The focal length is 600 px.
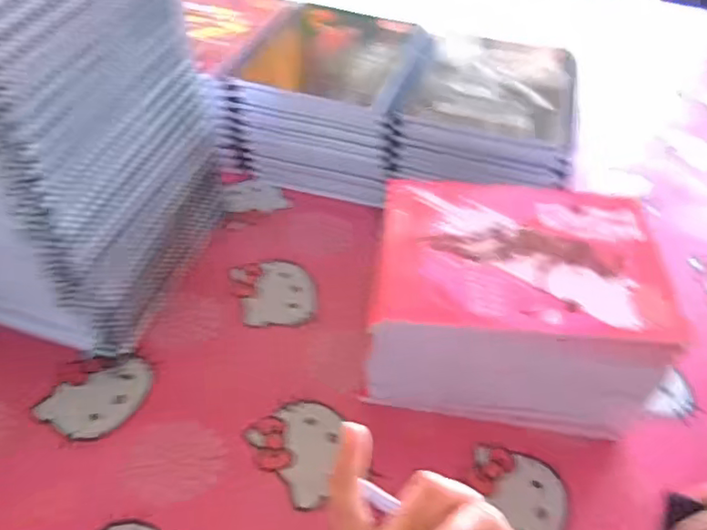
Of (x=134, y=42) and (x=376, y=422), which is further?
(x=376, y=422)

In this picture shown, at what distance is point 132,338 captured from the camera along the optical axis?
0.487 meters

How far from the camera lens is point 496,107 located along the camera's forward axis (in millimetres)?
563

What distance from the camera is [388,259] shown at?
42.2 cm

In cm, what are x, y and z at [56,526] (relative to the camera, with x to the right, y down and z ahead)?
(-19.2, 16.9, 38.4)

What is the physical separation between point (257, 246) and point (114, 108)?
0.209 meters

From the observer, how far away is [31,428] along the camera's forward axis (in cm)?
43.5

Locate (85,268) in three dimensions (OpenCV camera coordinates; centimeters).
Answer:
(-18.3, 0.2, 41.1)

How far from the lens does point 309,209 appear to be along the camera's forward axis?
0.625 meters

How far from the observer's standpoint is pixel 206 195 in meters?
0.559

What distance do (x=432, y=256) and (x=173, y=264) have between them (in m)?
0.240

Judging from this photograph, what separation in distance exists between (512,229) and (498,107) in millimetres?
165

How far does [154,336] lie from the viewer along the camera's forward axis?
49.4 centimetres

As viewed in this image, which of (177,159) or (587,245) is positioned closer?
(587,245)

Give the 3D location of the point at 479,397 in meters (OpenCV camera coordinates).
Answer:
(0.095, 0.100, 0.447)

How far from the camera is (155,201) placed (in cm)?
47.5

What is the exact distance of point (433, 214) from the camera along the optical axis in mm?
455

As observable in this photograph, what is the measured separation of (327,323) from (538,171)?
233 millimetres

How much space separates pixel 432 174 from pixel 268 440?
0.929 ft

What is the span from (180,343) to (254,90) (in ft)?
0.829

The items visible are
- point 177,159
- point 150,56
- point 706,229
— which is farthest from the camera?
point 706,229

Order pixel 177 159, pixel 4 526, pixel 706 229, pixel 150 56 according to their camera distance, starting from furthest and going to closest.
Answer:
pixel 706 229
pixel 177 159
pixel 150 56
pixel 4 526

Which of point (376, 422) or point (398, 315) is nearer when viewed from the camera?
point (398, 315)
